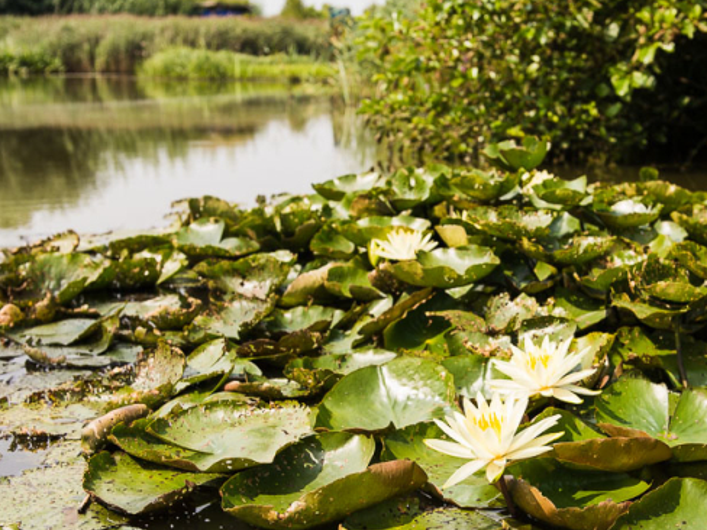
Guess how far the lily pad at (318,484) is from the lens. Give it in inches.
35.2 inches
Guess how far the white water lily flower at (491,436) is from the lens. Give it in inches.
30.1 inches
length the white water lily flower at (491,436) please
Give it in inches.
4.5 inches
